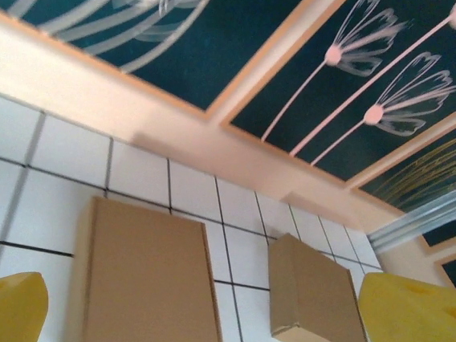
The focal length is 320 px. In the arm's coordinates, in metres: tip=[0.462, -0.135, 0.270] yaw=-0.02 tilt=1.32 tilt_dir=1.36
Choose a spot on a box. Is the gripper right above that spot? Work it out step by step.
Box: pixel (143, 283)
Going straight down, the gripper lands: below the image
Error right in the image ≈ 0.079 m
Error up in the image ≈ 0.107 m
Image right, in the arm's axes = (cos(yaw), sin(yaw)) = (cos(-0.02), sin(-0.02)) = (1.000, -0.020)
Image up, in the arm's axes = (-sin(yaw), cos(yaw)) = (0.020, 1.000)
Move = error right * image right + error up * image up = 0.079 * (1.000, -0.020) + 0.107 * (0.020, 1.000) = (0.081, 0.105) m
Goal = tip + move = (0.462, -0.135) + (0.081, 0.105) = (0.543, -0.030) m
Length of the move = sqrt(0.081^2 + 0.105^2) = 0.133 m
Lined up (within 0.02 m)? 0.133 >= 0.02, so no
